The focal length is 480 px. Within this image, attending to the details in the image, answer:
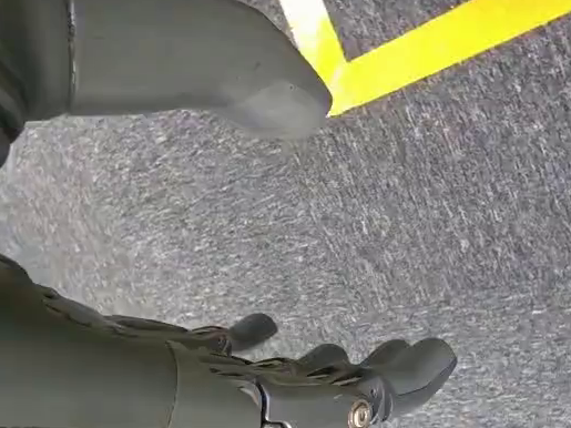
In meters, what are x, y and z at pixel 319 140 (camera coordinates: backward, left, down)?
(-0.734, -0.053, -0.111)

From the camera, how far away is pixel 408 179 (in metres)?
0.68

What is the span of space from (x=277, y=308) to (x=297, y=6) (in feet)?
1.68

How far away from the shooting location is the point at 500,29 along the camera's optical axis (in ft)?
1.84

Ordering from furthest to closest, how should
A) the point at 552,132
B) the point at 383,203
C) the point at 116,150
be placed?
1. the point at 116,150
2. the point at 383,203
3. the point at 552,132

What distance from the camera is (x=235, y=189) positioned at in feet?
2.80

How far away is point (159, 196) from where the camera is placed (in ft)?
3.15

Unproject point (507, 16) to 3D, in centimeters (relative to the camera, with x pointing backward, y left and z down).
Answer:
(-55.2, -26.1, -23.3)

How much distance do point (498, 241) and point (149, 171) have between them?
2.122 feet

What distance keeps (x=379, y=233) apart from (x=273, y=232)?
0.646 feet

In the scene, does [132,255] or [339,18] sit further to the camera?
[132,255]

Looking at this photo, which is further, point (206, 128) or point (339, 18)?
point (206, 128)

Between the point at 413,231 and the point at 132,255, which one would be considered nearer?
the point at 413,231

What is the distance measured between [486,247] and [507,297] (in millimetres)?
80

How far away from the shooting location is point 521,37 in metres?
0.55

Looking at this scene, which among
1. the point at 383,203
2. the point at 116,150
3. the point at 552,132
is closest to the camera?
the point at 552,132

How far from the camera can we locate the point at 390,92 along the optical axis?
0.65 meters

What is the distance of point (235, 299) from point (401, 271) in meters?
0.35

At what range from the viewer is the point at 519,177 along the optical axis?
598 mm

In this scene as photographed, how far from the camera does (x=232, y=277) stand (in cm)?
92.3

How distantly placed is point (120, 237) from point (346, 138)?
58.9 cm

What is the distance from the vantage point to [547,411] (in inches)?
26.65

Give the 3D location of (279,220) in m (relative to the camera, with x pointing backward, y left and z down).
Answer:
(-0.822, 0.008, 0.011)
